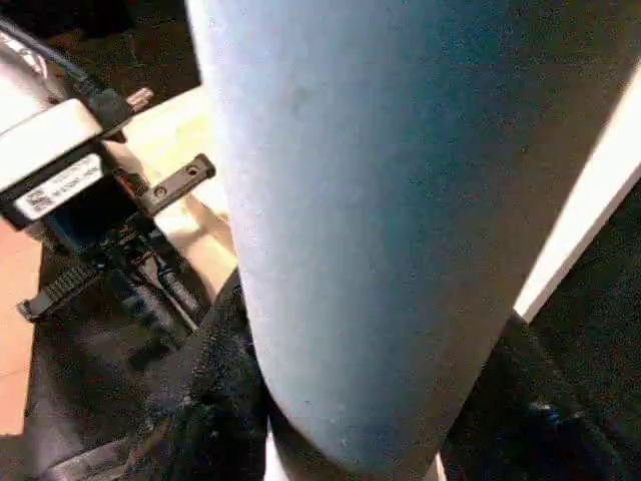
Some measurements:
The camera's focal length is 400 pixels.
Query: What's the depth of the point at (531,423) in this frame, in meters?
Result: 0.067 m
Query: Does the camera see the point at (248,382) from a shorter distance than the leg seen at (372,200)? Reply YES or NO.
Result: NO
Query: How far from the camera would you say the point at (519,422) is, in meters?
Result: 0.069 m
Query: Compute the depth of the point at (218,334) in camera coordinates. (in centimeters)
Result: 7.9 cm
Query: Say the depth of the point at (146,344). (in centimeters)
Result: 22.6 cm
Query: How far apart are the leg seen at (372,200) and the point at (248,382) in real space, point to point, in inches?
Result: 1.9 in
